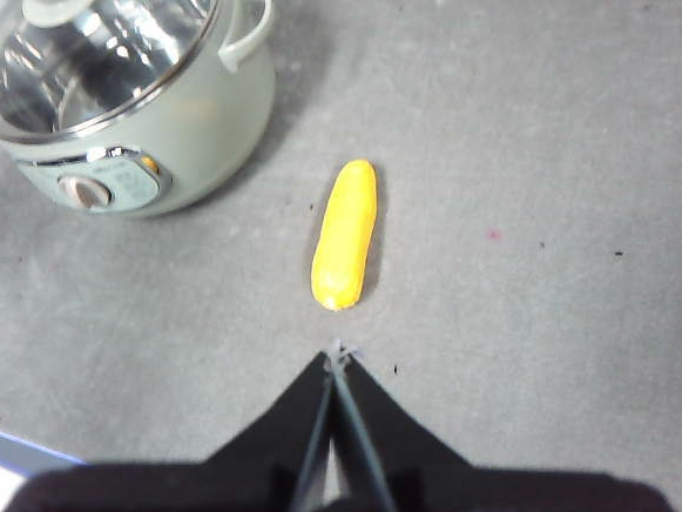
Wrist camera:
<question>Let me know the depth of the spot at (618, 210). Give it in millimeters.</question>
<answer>407</answer>
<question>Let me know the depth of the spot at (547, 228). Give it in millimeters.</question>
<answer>415</answer>
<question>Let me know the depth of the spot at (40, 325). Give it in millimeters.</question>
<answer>490</answer>
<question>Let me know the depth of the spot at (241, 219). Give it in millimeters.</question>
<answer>488</answer>
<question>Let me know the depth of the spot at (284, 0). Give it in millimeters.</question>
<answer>595</answer>
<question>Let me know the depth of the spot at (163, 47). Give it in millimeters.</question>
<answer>543</answer>
